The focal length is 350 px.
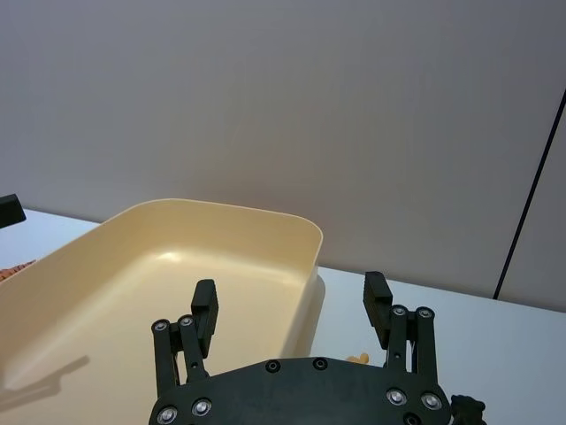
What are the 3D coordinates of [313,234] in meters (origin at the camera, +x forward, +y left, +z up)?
(0.410, -0.034, -0.025)

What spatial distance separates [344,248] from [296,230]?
7.9 centimetres

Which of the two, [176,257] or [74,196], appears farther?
[74,196]

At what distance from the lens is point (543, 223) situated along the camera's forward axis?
38.6 centimetres

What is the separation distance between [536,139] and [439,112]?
10.1 centimetres

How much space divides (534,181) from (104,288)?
0.49 m

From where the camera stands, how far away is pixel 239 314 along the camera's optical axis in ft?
1.26

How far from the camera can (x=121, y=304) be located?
1.280ft

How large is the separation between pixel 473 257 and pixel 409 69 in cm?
23.5

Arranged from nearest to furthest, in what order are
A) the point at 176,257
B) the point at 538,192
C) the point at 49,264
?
the point at 49,264, the point at 538,192, the point at 176,257

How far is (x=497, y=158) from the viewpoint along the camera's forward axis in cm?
37.2

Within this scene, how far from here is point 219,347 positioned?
34.3cm

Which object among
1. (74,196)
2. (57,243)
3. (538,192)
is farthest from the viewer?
(74,196)

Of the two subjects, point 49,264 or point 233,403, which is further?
point 49,264

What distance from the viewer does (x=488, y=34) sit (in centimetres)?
33.0

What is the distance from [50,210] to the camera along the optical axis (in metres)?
0.58

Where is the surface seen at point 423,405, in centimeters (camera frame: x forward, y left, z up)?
(10.1, -4.1, -5.6)

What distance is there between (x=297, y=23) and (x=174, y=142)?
0.711ft

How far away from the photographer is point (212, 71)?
0.41 metres

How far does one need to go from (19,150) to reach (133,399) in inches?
18.17

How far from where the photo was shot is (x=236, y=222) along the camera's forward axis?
444 millimetres

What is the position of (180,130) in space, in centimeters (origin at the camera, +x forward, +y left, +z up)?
(45.4, 13.6, 10.7)
